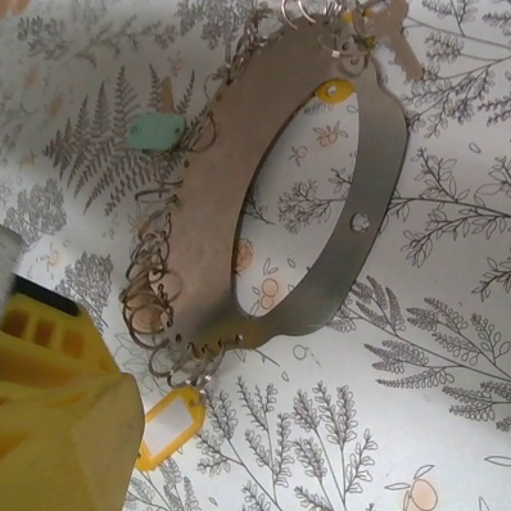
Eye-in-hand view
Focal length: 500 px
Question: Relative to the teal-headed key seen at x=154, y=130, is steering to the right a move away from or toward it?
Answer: away from

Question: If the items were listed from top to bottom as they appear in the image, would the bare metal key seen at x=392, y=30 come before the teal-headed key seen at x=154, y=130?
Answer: yes

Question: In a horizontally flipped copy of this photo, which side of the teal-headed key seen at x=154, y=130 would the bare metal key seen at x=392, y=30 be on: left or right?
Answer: left

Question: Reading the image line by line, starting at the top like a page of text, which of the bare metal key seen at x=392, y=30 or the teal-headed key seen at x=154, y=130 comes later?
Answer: the teal-headed key

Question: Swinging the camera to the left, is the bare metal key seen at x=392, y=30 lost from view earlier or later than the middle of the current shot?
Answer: earlier

